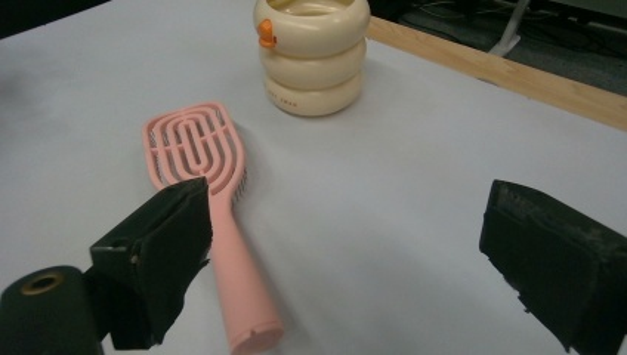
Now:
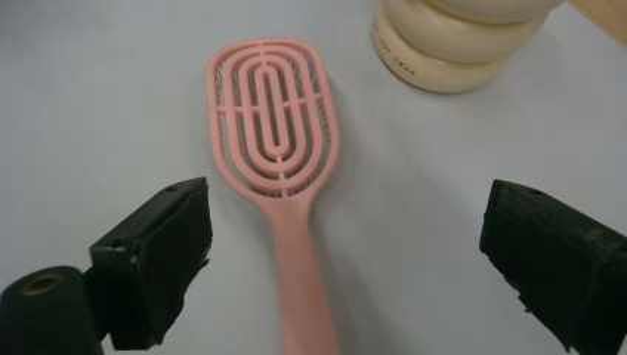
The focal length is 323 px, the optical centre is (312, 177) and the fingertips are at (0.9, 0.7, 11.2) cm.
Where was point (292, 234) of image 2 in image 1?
[221, 222]
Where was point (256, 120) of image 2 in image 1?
[181, 152]
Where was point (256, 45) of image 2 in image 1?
[178, 111]
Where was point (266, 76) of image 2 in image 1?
[187, 125]
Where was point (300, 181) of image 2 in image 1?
[219, 182]
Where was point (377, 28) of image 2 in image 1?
[266, 85]
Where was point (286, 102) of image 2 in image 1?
[202, 137]
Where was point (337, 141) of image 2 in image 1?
[242, 152]
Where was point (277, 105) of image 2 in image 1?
[196, 140]
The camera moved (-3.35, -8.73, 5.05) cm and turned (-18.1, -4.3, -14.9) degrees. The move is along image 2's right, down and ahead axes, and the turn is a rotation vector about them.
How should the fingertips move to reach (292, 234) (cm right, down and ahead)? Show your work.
Match in image 1: (221, 222)
Lens distortion: small
Corrected for the turn = (221, 222) rotated by (18.1, 4.3, 14.9) degrees = (250, 98)
Shift in y = 98 - 234 = -136 px
Pixels from centre = 98 - 177 = -79 px
Depth = (focal length × move down - pixels from centre × move ahead) / shift = (323 × (-8.73) - (-79) × 5.05) / (-136) = (-2819.79 - (-398.95)) / (-136) = -2420.84 / (-136) = 17.8 cm
Right of the camera = (x - centre x) × depth / focal length = (292 - 312) × 17.8 / 323 = -1.1 cm
Down from the camera = (y - centre y) × depth / focal length = (234 - 177) × 17.8 / 323 = 3.1 cm
Offset = (right, down, depth) - fingertips = (-1.1, 3.1, 17.8) - (0.9, 0.7, 11.2) = (-2.0, 2.4, 6.6) cm
Between the fingers? no
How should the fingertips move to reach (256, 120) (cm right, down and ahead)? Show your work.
Match in image 1: (181, 152)
Lens distortion: small
Corrected for the turn = (181, 152) rotated by (18.1, 4.3, 14.9) degrees = (223, 13)
Shift in y = 13 - 120 = -107 px
Pixels from centre = 13 - 177 = -164 px
Depth = (focal length × move down - pixels from centre × move ahead) / shift = (323 × (-8.73) - (-164) × 5.05) / (-107) = (-2819.79 - (-828.2)) / (-107) = -1991.59 / (-107) = 18.6 cm
Right of the camera = (x - centre x) × depth / focal length = (256 - 312) × 18.6 / 323 = -3.2 cm
Down from the camera = (y - centre y) × depth / focal length = (120 - 177) × 18.6 / 323 = -3.3 cm
Offset = (right, down, depth) - fingertips = (-3.2, -3.3, 18.6) - (0.9, 0.7, 11.2) = (-4.1, -4.0, 7.4) cm
Between the fingers? no
